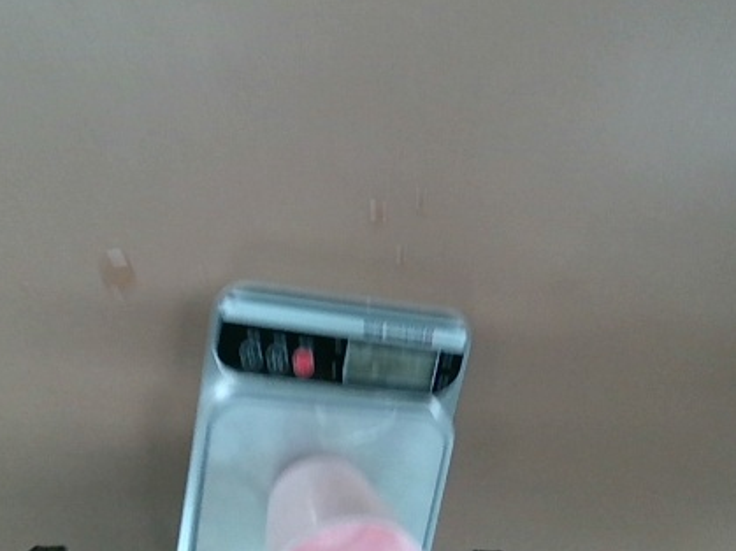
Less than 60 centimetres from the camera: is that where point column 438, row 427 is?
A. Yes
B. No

A

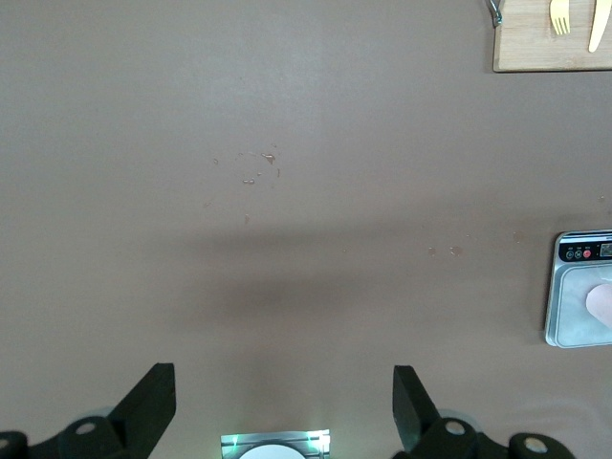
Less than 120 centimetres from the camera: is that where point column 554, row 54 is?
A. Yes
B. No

A

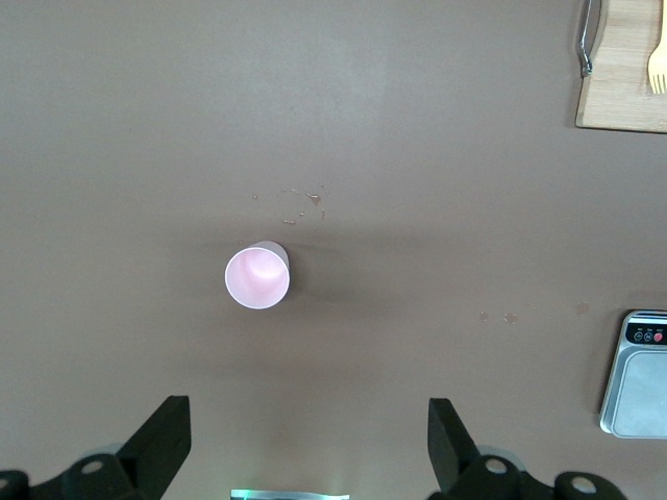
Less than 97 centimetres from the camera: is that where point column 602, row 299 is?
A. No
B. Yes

B

